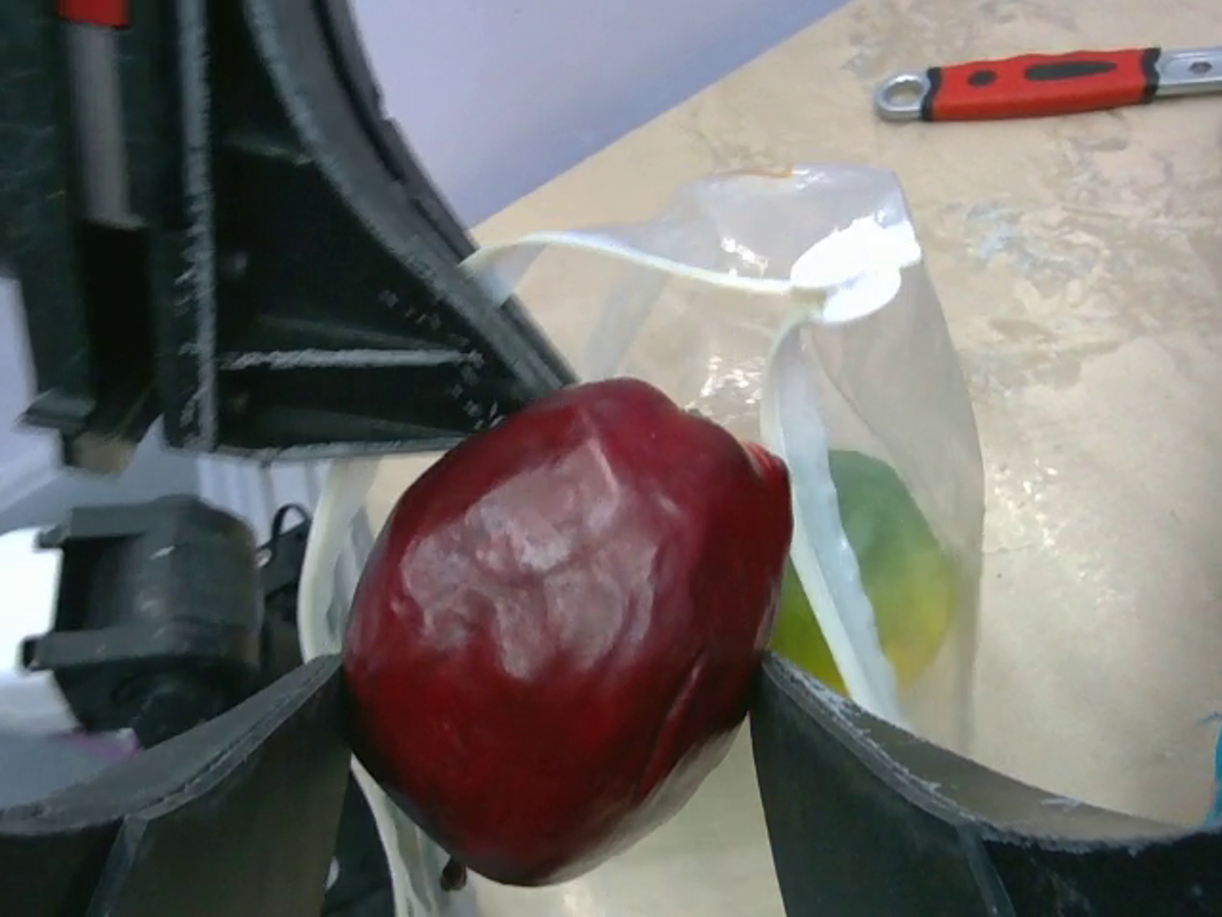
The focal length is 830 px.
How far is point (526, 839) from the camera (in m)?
0.12
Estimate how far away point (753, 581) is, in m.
0.13
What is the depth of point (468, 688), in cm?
12.1
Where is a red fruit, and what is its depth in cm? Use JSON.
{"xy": [560, 635], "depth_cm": 12.1}
